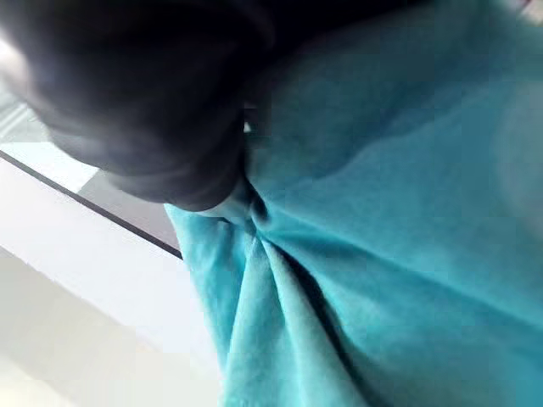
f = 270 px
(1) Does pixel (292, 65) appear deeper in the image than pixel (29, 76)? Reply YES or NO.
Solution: YES.
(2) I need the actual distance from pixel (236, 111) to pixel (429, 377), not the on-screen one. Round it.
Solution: Around 9 centimetres.
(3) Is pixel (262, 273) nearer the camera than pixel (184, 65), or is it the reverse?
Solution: Pixel (184, 65).
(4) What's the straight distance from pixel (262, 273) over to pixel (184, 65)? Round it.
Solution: Around 6 centimetres.
